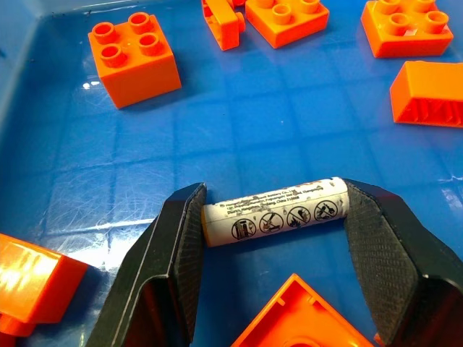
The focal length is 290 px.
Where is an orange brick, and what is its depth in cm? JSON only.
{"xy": [134, 58], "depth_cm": 11.7}
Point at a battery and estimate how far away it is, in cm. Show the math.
Location: (256, 216)
Edges: (203, 227), (347, 196)
Size in the image = sqrt((347 - 203)**2 + (227 - 196)**2) = 147 px
Physical size ~ 4.9 cm
Distance from the camera = focal length * physical size / size in the image = 290 * 4.9 / 147 = 9.7 cm
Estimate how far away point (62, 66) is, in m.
0.144
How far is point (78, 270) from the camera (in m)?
0.091
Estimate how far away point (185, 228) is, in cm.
7.2
